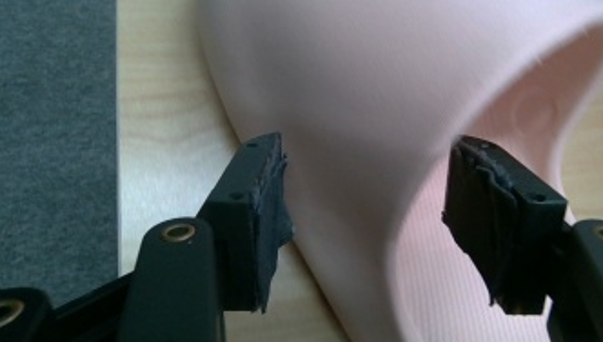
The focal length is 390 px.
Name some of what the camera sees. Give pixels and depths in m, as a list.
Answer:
- pink slipper (415, 106): 0.094 m

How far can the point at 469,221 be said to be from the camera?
89mm

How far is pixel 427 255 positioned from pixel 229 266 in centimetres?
8.5

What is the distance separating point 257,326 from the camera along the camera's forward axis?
12.6cm

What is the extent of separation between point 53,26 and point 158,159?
0.83 metres

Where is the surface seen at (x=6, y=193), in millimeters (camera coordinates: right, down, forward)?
(-496, 38, 691)

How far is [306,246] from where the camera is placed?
4.92 inches

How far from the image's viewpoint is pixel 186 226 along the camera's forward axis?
7.2 cm

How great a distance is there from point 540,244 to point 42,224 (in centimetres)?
78.5

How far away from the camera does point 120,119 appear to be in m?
0.13

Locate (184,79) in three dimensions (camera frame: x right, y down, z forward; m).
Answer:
(-0.042, -0.033, 0.143)

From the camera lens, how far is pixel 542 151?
16.5cm

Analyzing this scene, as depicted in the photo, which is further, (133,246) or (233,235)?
(133,246)

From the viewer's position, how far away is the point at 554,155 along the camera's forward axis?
16.6 centimetres

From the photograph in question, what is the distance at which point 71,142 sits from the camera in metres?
0.73

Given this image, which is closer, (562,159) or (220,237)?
(220,237)

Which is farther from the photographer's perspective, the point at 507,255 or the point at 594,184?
the point at 594,184
